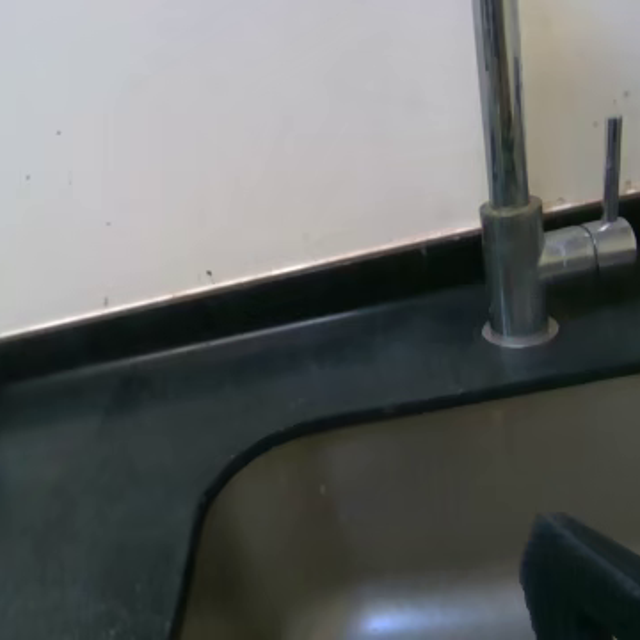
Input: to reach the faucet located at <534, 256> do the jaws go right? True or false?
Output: True
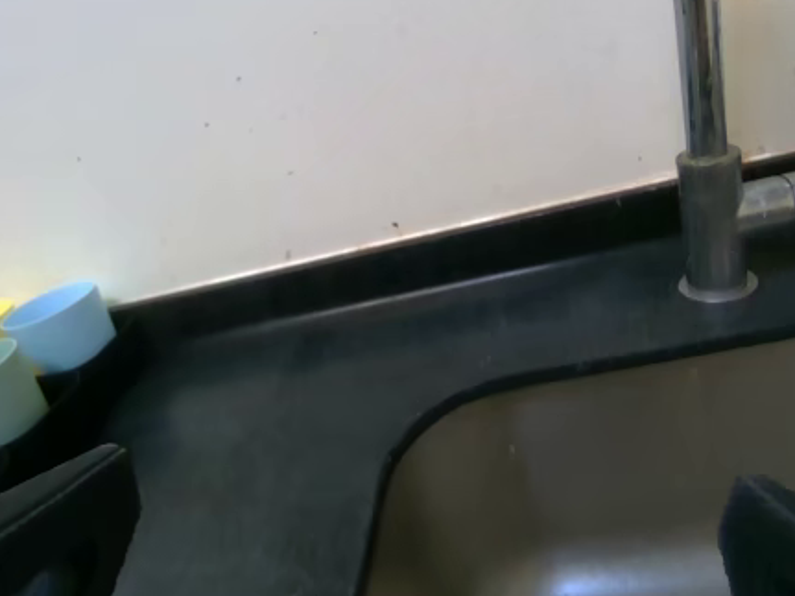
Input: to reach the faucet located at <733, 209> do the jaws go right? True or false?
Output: True
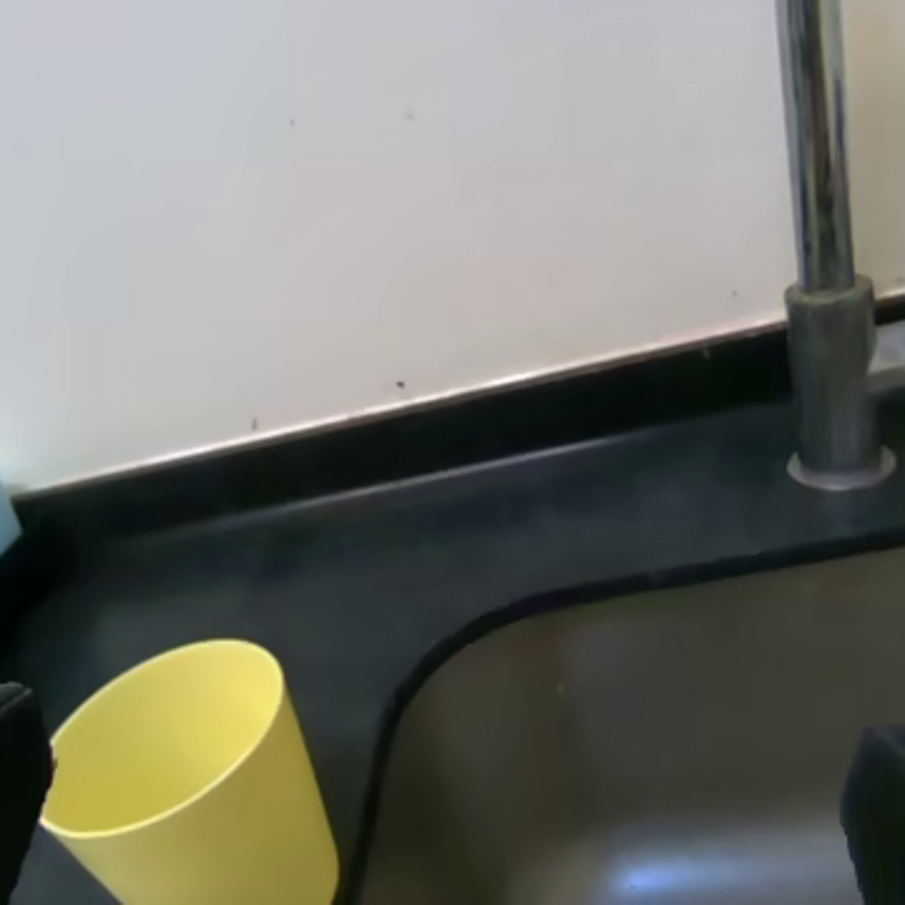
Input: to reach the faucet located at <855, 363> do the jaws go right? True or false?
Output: True
